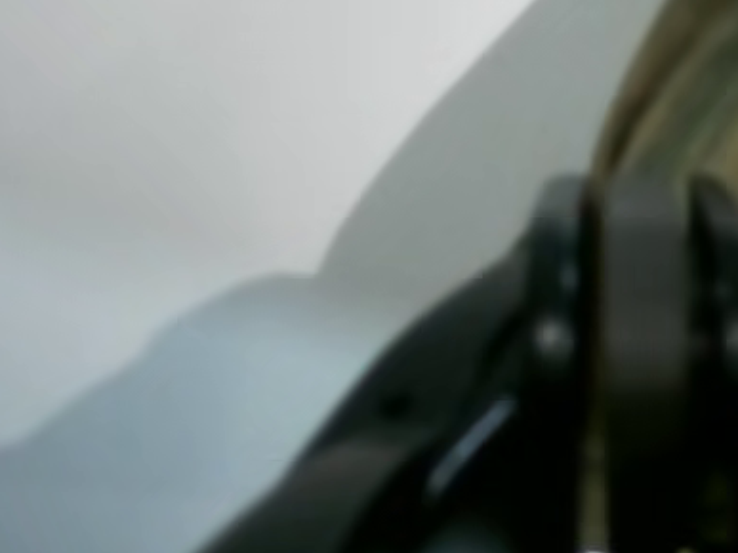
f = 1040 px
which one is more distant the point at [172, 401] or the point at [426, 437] the point at [172, 401]
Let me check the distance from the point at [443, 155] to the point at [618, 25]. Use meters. about 0.042 m
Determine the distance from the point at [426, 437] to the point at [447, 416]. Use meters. about 0.003 m
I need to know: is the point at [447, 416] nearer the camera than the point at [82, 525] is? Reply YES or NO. YES
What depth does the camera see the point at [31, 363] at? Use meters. about 0.204 m
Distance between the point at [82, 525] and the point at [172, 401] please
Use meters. about 0.028 m
